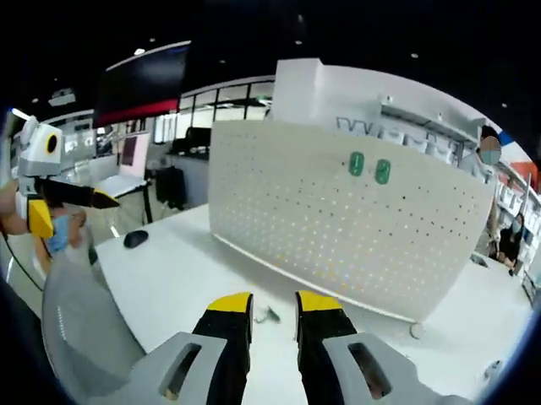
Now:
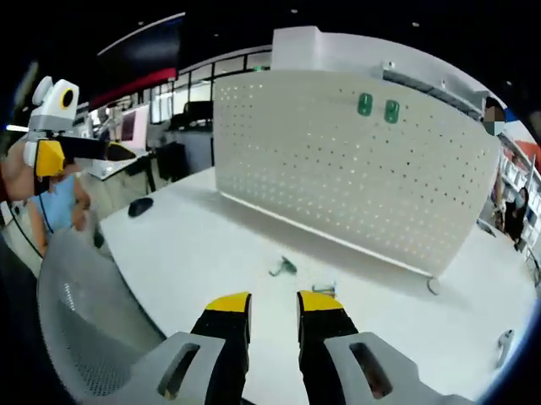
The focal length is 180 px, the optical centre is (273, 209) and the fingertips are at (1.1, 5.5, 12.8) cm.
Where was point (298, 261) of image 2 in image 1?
[282, 311]
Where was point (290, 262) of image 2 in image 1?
[274, 312]
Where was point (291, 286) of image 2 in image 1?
[275, 333]
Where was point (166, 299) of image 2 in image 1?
[158, 335]
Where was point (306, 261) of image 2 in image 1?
[289, 311]
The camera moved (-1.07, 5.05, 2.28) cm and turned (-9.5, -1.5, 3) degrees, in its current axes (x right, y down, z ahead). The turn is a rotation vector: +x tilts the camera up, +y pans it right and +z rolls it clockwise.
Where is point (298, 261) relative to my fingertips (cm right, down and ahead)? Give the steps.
In image 1: (282, 311)
Lens distortion: too large to triangulate
Depth by eye ≈ 35.5 cm
Right of the camera ≈ 5.2 cm
Down from the camera ≈ 10.9 cm
From the fingertips = (right, down, depth) − fingertips = (5.2, 10.9, 35.5) − (1.1, 5.5, 12.8) = (4.1, 5.4, 22.7) cm
Between the fingers? no
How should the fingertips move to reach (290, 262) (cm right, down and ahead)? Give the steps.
In image 1: (274, 312)
Lens distortion: too large to triangulate
Depth by eye ≈ 33.4 cm
Right of the camera ≈ 3.2 cm
Down from the camera ≈ 10.3 cm
From the fingertips = (right, down, depth) − fingertips = (3.2, 10.3, 33.4) − (1.1, 5.5, 12.8) = (2.1, 4.8, 20.6) cm
Between the fingers? no
